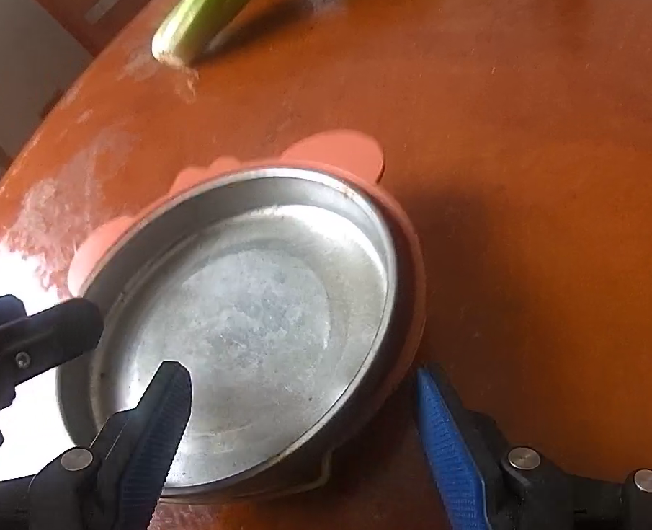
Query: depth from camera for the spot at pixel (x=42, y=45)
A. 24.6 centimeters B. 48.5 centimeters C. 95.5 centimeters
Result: C
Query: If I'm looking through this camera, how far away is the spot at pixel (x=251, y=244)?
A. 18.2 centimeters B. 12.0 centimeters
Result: A
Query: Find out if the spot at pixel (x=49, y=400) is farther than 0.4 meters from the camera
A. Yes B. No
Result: B
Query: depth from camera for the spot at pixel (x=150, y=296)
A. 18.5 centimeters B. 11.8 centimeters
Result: A
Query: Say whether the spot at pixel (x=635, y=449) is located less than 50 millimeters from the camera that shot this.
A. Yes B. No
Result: B
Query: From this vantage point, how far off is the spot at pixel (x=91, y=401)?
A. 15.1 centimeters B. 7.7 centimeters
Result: A
